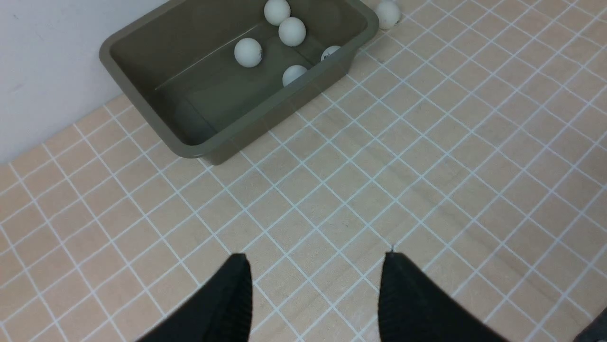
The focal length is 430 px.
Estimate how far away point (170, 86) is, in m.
0.622
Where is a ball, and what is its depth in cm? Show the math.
Position in the image: (291, 29)
Edges: (278, 32), (305, 32)
Size in the image = 305 - 278 = 27 px
True size ≈ 3.9 cm
Depth = focal length · true size / size in the image = 430 · 3.9 / 27 = 62.1 cm
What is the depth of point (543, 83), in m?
0.589
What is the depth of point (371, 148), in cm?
55.7
